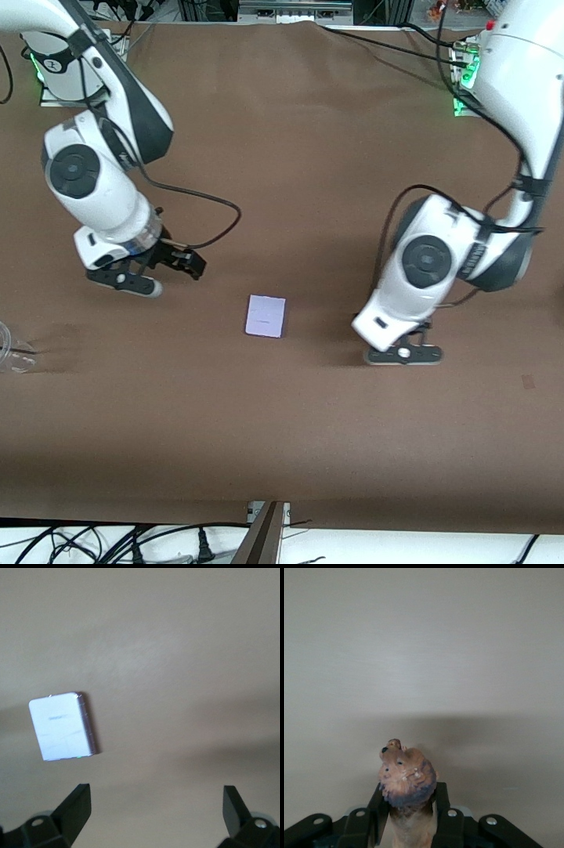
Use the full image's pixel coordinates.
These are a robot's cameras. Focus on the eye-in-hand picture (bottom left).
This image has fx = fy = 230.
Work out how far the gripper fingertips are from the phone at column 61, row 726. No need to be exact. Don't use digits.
nineteen centimetres
